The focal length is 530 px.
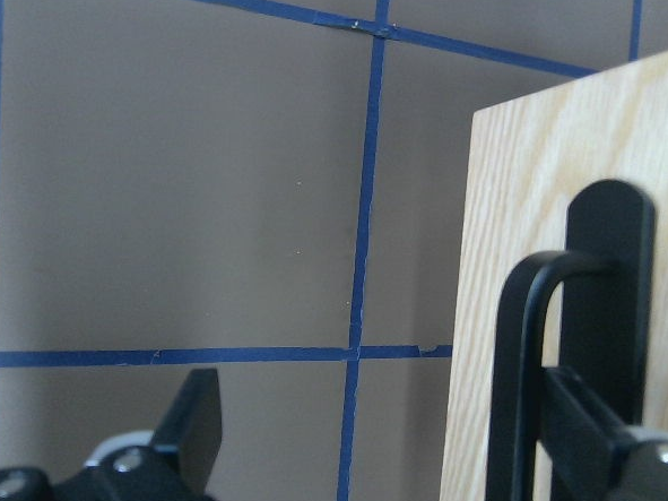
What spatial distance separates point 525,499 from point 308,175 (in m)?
0.274

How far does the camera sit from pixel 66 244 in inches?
13.00

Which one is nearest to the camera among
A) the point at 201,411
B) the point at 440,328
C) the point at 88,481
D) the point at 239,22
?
the point at 88,481

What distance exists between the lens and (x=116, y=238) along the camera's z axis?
0.339 meters

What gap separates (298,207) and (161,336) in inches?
5.02

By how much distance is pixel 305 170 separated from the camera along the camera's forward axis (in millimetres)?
374

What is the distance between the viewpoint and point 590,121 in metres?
0.188

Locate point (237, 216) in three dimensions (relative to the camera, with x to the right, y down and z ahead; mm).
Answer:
(-66, -23, 362)

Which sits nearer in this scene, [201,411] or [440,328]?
[201,411]

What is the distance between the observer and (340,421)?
0.397 m

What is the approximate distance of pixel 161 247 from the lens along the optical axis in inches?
13.69

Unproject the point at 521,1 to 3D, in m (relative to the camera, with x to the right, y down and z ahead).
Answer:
(0.149, -0.198, 0.419)

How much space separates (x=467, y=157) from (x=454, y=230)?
5.7cm

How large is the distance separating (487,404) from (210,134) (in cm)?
24.3

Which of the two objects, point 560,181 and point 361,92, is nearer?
point 560,181

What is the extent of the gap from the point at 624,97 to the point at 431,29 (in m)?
0.249

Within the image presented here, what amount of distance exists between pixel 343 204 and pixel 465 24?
169 millimetres

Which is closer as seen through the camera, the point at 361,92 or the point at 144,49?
the point at 144,49

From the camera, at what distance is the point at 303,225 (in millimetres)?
377

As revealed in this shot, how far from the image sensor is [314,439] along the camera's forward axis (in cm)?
39.2

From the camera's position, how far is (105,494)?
0.296 ft

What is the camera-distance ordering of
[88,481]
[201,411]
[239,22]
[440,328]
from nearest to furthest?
[88,481] < [201,411] < [239,22] < [440,328]

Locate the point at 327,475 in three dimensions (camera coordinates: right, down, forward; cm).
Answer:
(-0.5, 16.9, 39.7)
